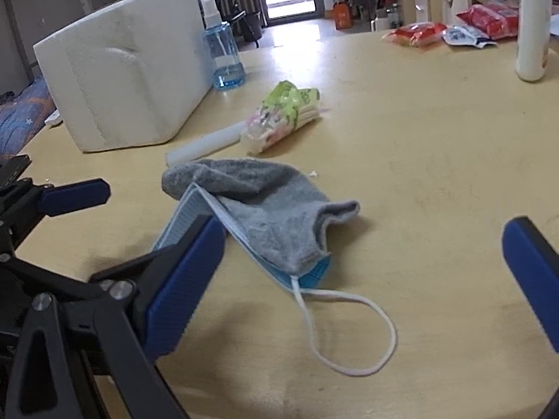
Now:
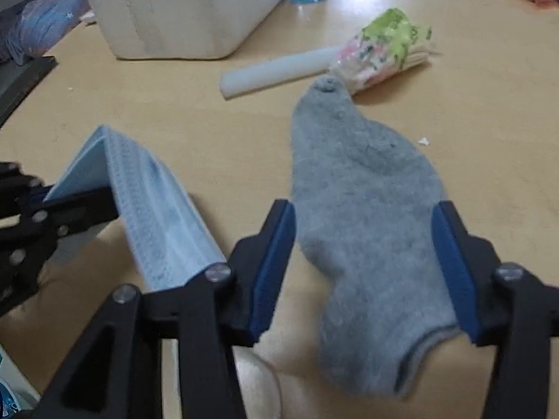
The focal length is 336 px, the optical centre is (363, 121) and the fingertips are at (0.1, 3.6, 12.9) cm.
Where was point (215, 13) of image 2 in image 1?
[155, 108]
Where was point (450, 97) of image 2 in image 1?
[337, 139]
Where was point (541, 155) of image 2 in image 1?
[413, 167]
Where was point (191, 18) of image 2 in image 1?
[138, 114]
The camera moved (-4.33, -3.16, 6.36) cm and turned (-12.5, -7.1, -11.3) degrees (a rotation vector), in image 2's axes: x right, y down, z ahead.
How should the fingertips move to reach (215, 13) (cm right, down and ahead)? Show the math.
Match in image 1: (155, 108)
Lens distortion: too large to triangulate
Estimated depth ≈ 24.5 cm
Right of the camera ≈ -12.1 cm
Down from the camera ≈ -8.8 cm
Offset = (right, down, depth) − fingertips = (-12.1, -8.8, 24.5) − (0.1, 3.6, 12.9) = (-12.2, -12.4, 11.6) cm
Would the fingertips close on that exact spot? no
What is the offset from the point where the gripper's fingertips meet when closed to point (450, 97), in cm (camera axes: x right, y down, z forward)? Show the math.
Match in image 1: (337, 139)
Lens distortion: small
Corrected for the turn = (337, 139) rotated by (12.5, 7.1, 11.3) degrees = (383, 64)
Shift in x = 383 − 450 = -67 px
Pixels from centre = 383 − 363 = 20 px
Depth = (focal length × move right − pixels from centre × move ahead) ÷ shift = (336 × (-4.33) − 20 × 6.36) ÷ (-67) = (-1454.88 − 127.2) ÷ (-67) = -1582.08 ÷ (-67) = 23.6 cm
Right of the camera ≈ 6.3 cm
Down from the camera ≈ -1.7 cm
Offset = (right, down, depth) − fingertips = (6.3, -1.7, 23.6) − (0.1, 3.6, 12.9) = (6.2, -5.3, 10.7) cm
Would the fingertips close on that exact spot? no
